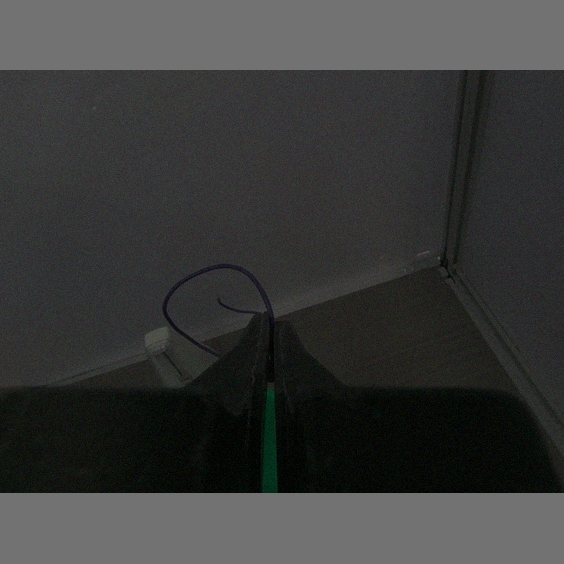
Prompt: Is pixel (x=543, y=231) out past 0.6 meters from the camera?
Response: No.

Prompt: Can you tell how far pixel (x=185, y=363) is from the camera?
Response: 0.562 meters.

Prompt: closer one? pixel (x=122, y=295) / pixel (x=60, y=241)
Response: Pixel (x=60, y=241).

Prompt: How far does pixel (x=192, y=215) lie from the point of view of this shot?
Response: 0.575 meters.

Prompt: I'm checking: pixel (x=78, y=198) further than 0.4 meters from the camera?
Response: Yes.

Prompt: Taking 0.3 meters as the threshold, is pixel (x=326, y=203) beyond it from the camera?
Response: Yes.

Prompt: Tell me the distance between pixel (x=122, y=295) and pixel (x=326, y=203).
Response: 0.384 meters.

